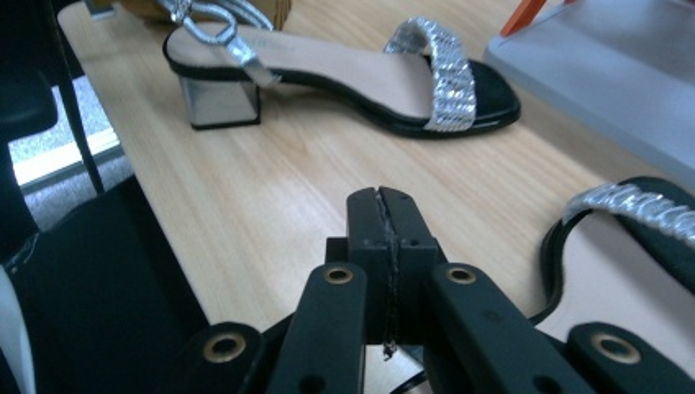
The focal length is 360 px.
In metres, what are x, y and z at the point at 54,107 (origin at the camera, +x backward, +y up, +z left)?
(-0.304, 0.076, 0.250)

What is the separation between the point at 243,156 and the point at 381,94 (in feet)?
0.343

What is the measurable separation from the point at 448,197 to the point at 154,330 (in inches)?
8.13

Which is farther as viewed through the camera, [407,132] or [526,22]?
[526,22]

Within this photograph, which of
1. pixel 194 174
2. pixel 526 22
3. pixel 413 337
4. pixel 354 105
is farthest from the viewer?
pixel 526 22

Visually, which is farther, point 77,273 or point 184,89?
point 77,273

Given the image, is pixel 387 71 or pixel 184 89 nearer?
pixel 184 89

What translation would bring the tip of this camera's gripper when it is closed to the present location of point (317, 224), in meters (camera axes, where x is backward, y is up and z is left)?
(-0.095, -0.010, 0.026)

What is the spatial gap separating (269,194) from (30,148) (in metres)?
1.183

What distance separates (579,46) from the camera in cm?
31.5

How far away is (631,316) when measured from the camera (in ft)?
0.547

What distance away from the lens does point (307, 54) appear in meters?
0.244

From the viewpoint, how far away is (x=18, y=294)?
0.247 m

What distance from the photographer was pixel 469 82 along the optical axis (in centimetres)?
23.6

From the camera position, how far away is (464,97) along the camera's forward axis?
233mm

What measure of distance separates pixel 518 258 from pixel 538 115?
131 mm

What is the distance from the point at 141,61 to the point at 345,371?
33.0 cm

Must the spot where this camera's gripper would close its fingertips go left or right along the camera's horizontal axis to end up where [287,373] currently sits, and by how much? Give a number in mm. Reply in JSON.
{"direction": "left", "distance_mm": 17}

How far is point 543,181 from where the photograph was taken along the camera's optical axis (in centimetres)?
23.3

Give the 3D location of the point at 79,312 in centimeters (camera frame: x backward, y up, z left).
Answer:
(-23.7, -7.8, 17.9)

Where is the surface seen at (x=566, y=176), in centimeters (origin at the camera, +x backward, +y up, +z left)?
(-23.6, 1.3, -14.6)

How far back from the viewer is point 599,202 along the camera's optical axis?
0.184 m

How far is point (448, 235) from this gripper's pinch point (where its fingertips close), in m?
0.107

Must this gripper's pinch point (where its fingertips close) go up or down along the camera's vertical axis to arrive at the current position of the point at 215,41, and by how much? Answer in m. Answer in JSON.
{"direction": "up", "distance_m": 0.093}

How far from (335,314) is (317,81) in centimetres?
20.2

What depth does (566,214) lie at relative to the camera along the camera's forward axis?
200 millimetres

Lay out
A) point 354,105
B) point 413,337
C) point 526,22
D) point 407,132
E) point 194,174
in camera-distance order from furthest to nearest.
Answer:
1. point 526,22
2. point 354,105
3. point 407,132
4. point 194,174
5. point 413,337
